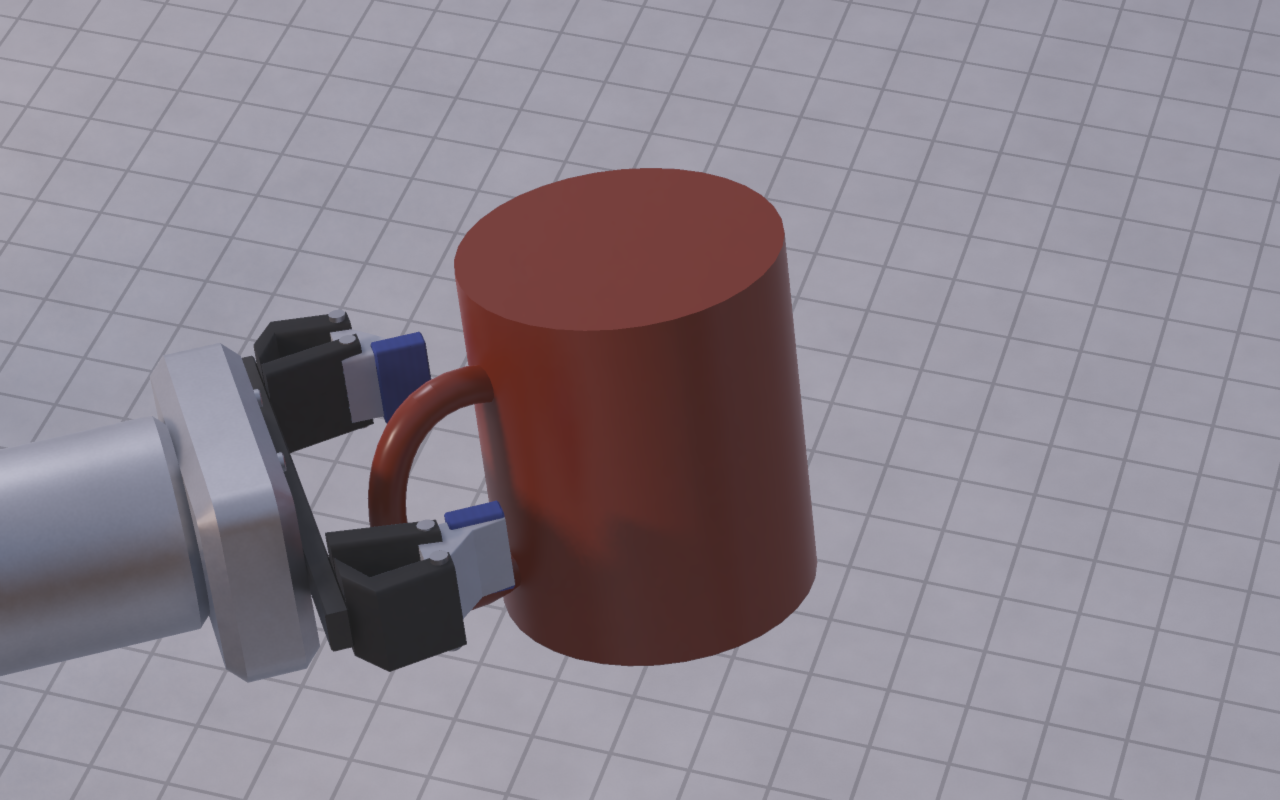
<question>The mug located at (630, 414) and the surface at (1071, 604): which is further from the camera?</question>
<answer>surface at (1071, 604)</answer>
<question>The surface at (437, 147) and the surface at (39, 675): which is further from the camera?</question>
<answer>surface at (437, 147)</answer>
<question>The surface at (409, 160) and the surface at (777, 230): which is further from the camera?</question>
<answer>surface at (409, 160)</answer>
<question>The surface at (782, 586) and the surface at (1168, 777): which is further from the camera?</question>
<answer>surface at (1168, 777)</answer>
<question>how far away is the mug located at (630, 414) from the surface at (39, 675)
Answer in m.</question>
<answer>1.45</answer>
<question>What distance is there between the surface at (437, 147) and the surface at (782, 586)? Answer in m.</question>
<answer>1.76</answer>
